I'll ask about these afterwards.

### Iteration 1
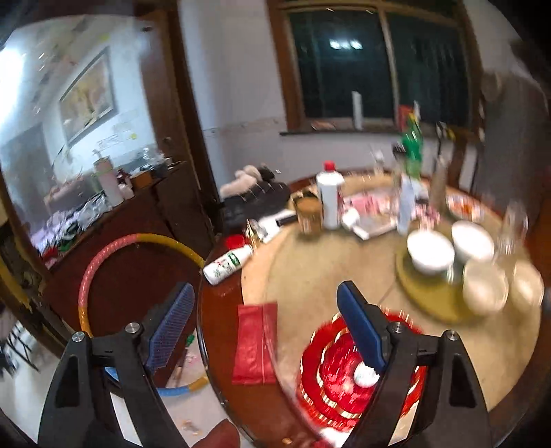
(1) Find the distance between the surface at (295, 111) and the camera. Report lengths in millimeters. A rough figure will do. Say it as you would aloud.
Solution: One thousand five hundred twenty millimetres
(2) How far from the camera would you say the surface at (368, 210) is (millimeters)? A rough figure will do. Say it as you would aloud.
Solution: Six hundred seventeen millimetres
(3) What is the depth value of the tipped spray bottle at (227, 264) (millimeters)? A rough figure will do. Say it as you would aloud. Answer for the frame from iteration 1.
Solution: Five hundred nineteen millimetres
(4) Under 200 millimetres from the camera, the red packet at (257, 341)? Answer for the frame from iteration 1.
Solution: Nope

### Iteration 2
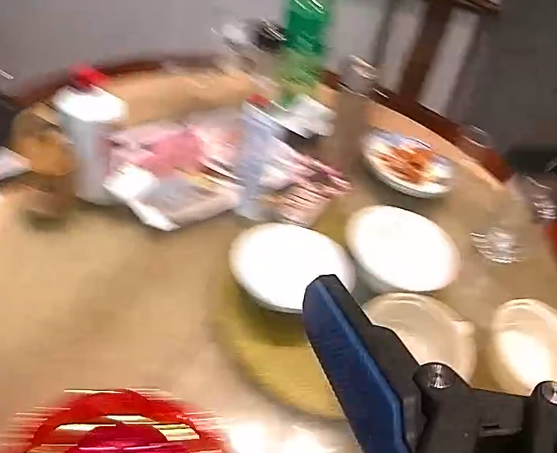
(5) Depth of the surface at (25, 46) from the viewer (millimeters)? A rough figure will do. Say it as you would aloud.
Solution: One thousand five hundred eighteen millimetres
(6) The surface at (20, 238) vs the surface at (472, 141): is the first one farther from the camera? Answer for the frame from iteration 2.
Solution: Nope
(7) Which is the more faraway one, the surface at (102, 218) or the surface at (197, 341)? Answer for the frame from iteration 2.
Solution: The surface at (102, 218)

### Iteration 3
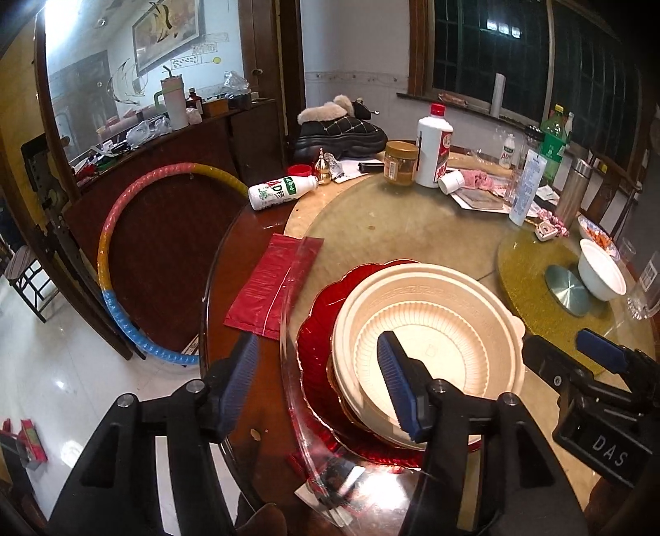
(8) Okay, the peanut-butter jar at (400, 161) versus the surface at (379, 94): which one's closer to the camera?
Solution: The peanut-butter jar at (400, 161)
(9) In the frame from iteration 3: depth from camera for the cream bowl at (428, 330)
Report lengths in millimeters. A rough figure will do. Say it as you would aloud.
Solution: Two hundred seven millimetres
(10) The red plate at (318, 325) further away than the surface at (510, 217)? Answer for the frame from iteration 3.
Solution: Nope
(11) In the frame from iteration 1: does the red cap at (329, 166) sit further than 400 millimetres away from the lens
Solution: Yep
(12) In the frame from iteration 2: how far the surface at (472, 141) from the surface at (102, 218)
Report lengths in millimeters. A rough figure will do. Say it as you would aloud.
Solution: Eight hundred one millimetres
